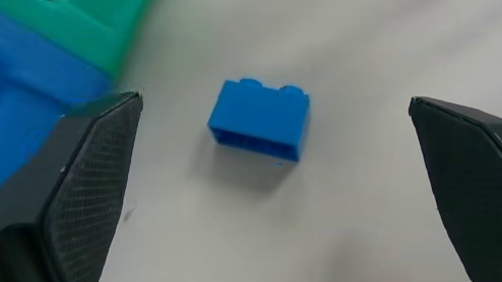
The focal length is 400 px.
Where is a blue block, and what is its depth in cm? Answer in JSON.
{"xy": [259, 118], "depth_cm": 14.6}
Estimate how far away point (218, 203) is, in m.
0.144
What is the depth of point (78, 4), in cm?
15.3
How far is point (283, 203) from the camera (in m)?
0.139
